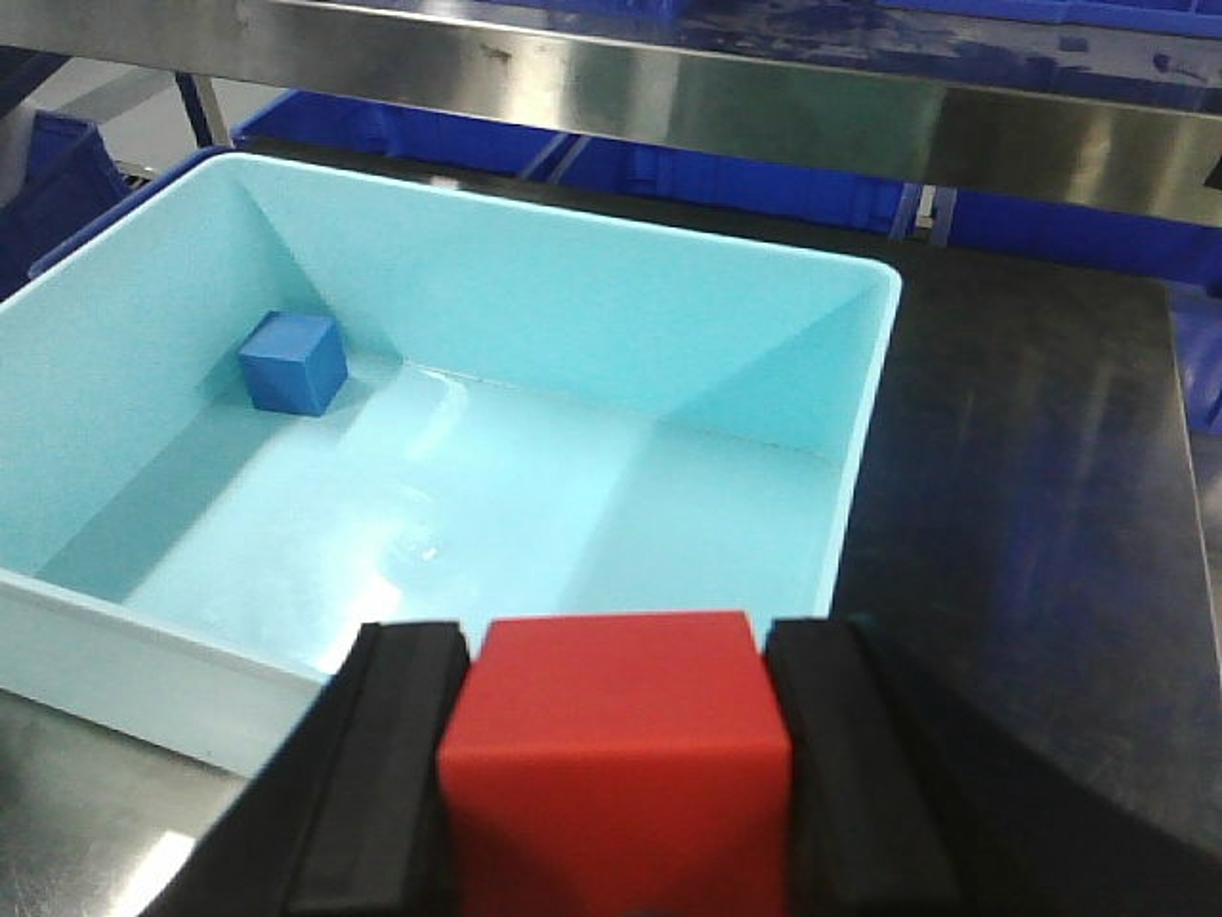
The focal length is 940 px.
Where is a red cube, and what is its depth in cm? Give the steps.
Location: (613, 759)
Opposite edges: (440, 764), (789, 764)
Size in pixels = 789 - 440 = 349 px
Real size ~ 3.3 cm
Depth = focal length * real size / size in pixels = 940 * 3.3 / 349 = 8.9 cm
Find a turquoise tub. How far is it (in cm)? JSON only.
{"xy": [596, 411], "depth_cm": 45.9}
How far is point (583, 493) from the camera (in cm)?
42.1
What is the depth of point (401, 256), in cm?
44.5
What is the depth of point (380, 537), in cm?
40.2
